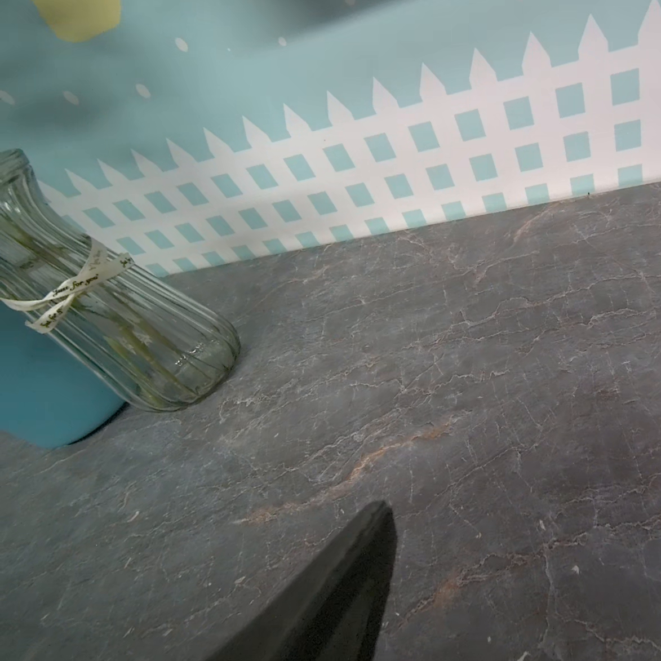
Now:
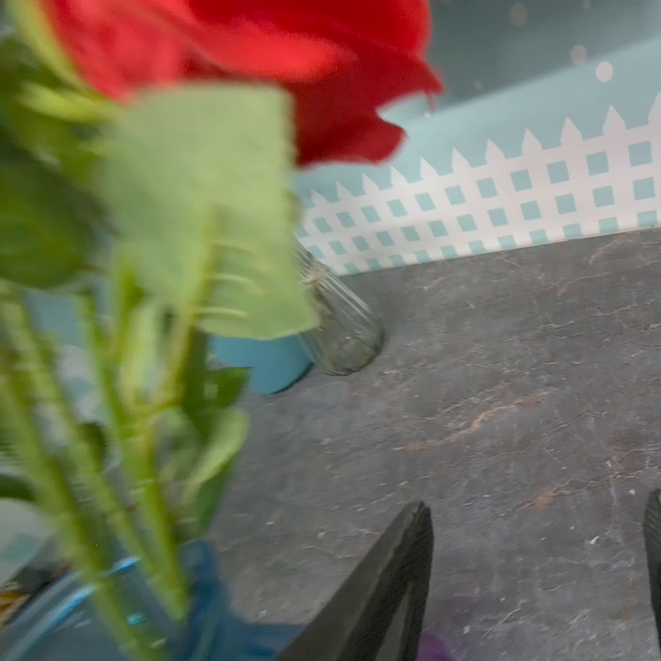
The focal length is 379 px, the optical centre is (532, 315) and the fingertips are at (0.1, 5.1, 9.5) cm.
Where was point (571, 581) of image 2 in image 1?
out of view
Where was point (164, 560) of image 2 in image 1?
out of view
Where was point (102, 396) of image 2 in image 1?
out of view
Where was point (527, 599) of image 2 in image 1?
out of view
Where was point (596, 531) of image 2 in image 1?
[524, 642]
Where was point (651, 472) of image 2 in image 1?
[602, 534]
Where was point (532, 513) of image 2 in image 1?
[431, 617]
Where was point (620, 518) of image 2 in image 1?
[559, 616]
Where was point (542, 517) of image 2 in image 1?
[445, 624]
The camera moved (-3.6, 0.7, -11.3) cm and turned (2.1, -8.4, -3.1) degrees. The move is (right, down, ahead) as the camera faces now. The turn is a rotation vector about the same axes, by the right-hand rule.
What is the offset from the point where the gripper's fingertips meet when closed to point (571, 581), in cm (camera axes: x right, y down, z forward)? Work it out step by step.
Match in image 1: out of view, so can't triangulate
Depth by eye ≈ 29.0 cm
Right of the camera ≈ 3.0 cm
Down from the camera ≈ 19.1 cm
From the fingertips = (right, down, depth) - fingertips = (3.0, 19.1, 29.0) - (0.1, 5.1, 9.5) = (2.9, 14.0, 19.5) cm
Would the fingertips close on that exact spot? no
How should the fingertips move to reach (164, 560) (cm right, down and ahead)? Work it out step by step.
Match in image 1: out of view, so can't triangulate
Depth by eye ≈ 11.7 cm
Right of the camera ≈ -11.4 cm
Down from the camera ≈ 7.1 cm
From the fingertips = (right, down, depth) - fingertips = (-11.4, 7.1, 11.7) - (0.1, 5.1, 9.5) = (-11.5, 2.0, 2.2) cm
Would the fingertips close on that exact spot? no
